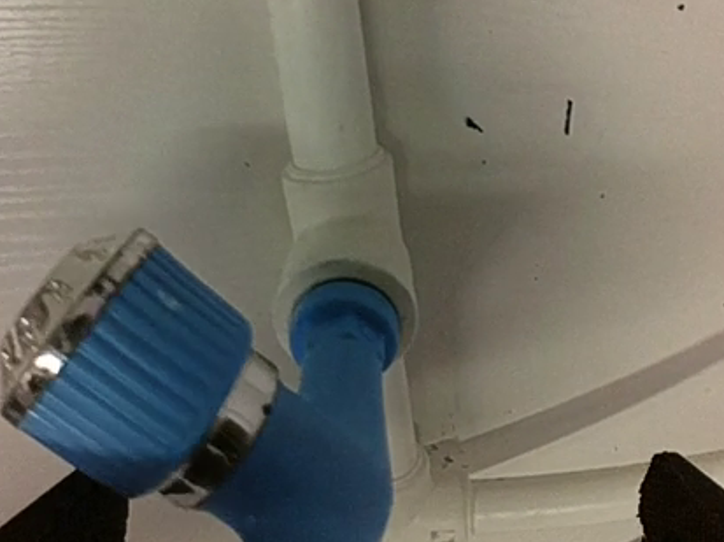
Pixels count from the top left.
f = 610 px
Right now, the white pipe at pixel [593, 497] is 18.4 cm from the gripper tips.
